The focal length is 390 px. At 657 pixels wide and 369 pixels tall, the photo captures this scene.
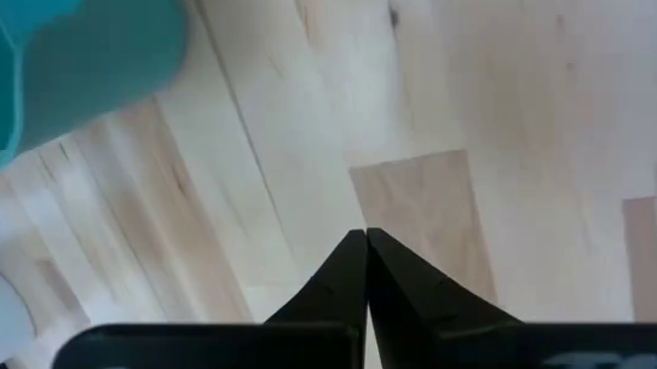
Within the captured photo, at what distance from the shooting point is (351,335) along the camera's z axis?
0.036 m

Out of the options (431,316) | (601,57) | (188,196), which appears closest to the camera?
(431,316)

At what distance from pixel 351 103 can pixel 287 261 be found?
0.088 m

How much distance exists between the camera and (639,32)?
10.4 centimetres

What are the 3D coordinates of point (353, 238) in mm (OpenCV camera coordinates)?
(6, 14, 98)

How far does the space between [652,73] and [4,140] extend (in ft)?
0.797

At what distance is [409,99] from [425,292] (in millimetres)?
84

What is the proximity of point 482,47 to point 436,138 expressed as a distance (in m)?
0.033

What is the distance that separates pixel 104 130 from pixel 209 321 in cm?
12.8

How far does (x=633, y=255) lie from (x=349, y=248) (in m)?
0.102

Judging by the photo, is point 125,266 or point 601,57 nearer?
point 601,57

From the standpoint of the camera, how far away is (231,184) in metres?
0.188

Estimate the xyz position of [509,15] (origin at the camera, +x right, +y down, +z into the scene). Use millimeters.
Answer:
(53, -50, 114)

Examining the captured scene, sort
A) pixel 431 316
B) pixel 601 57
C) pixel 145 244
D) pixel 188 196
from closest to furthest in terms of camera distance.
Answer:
pixel 431 316
pixel 601 57
pixel 188 196
pixel 145 244

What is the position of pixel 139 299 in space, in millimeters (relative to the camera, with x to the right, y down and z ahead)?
(-129, 79, 267)

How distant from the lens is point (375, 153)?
15.0 cm

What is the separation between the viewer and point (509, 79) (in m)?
0.121

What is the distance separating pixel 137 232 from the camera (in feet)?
0.775

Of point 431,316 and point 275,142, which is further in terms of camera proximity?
point 275,142

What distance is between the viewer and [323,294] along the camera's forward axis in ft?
0.222

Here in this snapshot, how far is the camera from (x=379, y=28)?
13.0 cm

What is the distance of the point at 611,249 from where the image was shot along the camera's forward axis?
0.130 metres

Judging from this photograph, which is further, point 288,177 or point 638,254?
point 288,177
